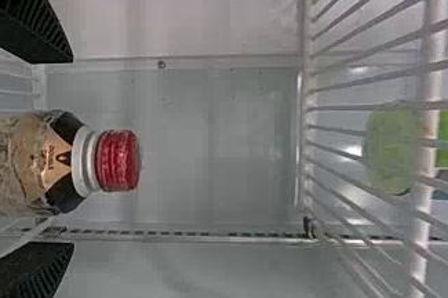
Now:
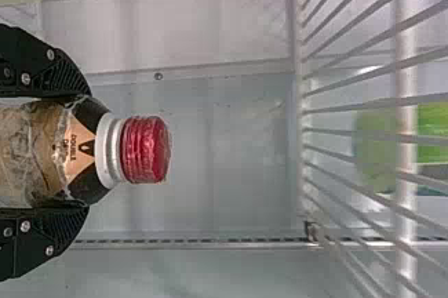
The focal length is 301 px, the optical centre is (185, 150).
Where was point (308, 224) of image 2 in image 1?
[307, 220]
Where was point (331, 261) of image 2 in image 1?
[330, 258]
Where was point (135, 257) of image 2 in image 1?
[133, 248]
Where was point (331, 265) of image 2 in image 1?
[330, 262]
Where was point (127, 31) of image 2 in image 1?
[132, 15]
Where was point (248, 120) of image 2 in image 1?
[251, 114]
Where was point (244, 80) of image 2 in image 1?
[249, 73]
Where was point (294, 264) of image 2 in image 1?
[293, 260]
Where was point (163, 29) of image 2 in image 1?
[169, 16]
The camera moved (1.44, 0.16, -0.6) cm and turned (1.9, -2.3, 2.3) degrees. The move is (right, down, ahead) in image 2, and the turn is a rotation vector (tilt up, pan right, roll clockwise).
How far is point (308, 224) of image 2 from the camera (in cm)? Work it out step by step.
Match in image 1: (307, 220)
Lens distortion: small
With the camera's turn undone = (307, 220) rotated by (-1.9, 2.3, -2.3) degrees = (325, 227)
Parallax in x = 325 − 308 = 17 px
Pixels from centre = 325 − 185 = 140 px
Depth = (focal length × move right − pixels from centre × move ahead) / parallax = (301 × 1.44 − 140 × (-0.6)) / 17 = (433.44 − (-84)) / 17 = 517.44 / 17 = 30.4 cm
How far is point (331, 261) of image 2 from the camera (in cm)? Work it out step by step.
Match in image 1: (330, 258)
Lens distortion: small
With the camera's turn undone = (330, 258) rotated by (-1.9, 2.3, -2.3) degrees = (352, 265)
Parallax in x = 352 − 331 = 21 px
Pixels from centre = 352 − 185 = 167 px
Depth = (focal length × move right − pixels from centre × move ahead) / parallax = (301 × 1.44 − 167 × (-0.6)) / 21 = (433.44 − (-100.2)) / 21 = 533.64 / 21 = 25.4 cm
